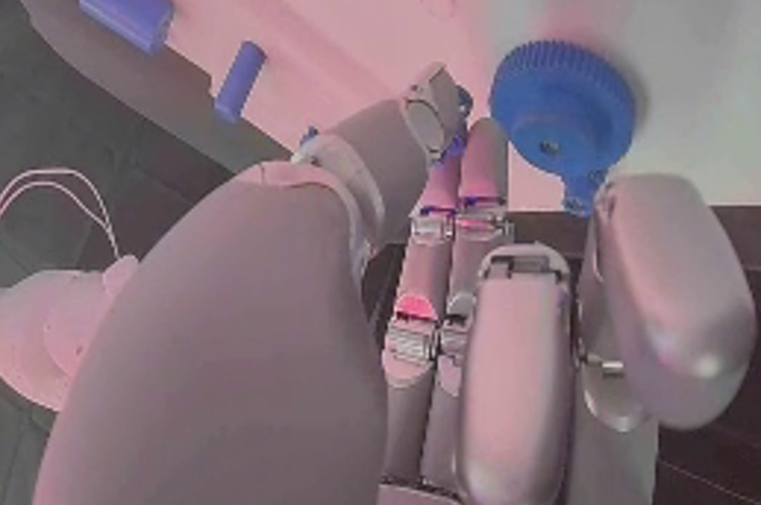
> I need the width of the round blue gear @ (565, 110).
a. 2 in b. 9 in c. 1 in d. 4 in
a.
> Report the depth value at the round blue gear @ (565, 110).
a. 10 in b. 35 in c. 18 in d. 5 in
d.
